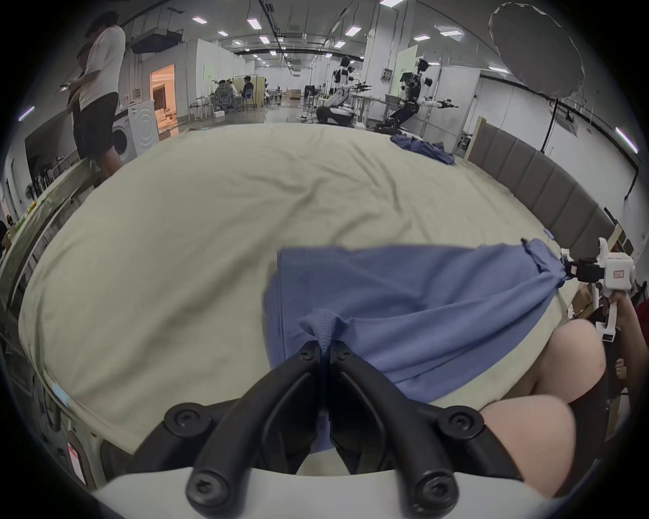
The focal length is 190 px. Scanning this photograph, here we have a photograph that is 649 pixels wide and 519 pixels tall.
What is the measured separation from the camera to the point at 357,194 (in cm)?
30.5

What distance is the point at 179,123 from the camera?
390.7 centimetres

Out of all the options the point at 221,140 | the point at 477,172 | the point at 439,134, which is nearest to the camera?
the point at 221,140

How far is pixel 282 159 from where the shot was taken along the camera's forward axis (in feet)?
1.265

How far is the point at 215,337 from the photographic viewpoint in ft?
0.416

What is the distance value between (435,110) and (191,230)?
392.6cm

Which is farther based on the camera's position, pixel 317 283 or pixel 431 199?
pixel 431 199

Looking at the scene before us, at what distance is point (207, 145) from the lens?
0.477 metres

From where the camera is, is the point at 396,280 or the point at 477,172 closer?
the point at 396,280

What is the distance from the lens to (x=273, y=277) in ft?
0.569

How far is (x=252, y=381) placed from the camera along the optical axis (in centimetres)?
11.0

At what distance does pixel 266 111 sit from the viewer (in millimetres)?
4484

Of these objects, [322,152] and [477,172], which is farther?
[477,172]

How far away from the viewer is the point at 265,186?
0.293 meters

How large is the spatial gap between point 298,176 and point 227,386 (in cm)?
33.2

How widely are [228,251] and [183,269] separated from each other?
2.10 inches

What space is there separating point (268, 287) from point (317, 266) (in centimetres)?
4.8

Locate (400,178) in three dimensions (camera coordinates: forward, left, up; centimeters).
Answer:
(40.2, -17.8, 19.2)

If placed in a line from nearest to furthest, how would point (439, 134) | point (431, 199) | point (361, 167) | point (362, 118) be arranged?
point (431, 199) → point (361, 167) → point (439, 134) → point (362, 118)

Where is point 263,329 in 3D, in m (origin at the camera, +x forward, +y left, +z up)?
(0.138, 0.047, -0.054)

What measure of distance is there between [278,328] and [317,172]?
308mm

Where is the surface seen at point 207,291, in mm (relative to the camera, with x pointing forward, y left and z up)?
(153, 107, -29)

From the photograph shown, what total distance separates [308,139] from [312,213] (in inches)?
18.05
